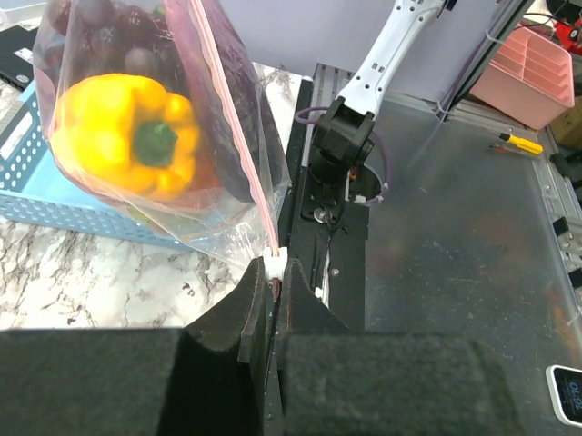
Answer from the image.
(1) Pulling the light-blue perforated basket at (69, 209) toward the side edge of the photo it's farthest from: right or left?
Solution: Right
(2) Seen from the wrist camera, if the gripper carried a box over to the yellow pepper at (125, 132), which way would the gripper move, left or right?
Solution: Left
